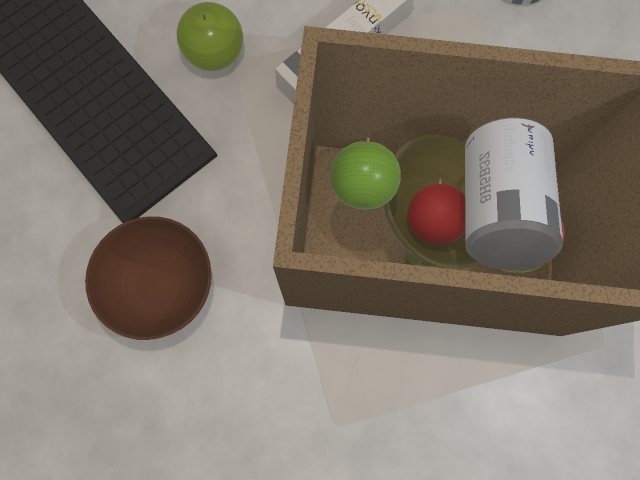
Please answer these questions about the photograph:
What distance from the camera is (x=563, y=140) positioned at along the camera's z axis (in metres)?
0.611

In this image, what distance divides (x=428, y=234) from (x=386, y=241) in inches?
4.05

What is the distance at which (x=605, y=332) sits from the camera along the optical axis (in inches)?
25.72

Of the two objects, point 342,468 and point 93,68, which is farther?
point 93,68

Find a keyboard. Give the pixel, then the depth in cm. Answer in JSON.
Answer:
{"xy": [98, 103], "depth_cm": 69.4}

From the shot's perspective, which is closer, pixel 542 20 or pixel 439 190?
pixel 439 190

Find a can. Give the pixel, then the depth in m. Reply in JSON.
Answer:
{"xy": [511, 195], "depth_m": 0.461}

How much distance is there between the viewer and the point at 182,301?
2.134 feet

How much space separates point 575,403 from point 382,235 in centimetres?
27.0

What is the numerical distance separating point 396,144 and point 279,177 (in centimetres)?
13.7

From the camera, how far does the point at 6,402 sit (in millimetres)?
628

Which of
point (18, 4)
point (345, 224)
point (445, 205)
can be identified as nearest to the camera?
point (445, 205)

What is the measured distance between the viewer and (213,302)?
65.6 cm

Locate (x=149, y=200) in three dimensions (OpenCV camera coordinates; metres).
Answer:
(-0.189, -0.044, 0.668)

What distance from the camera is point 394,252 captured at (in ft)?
2.188

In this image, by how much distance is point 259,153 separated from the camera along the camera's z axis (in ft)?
2.282

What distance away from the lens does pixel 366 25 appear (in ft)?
2.252

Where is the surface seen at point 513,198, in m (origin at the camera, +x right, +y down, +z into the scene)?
(0.148, -0.032, 0.459)

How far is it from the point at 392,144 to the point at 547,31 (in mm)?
260
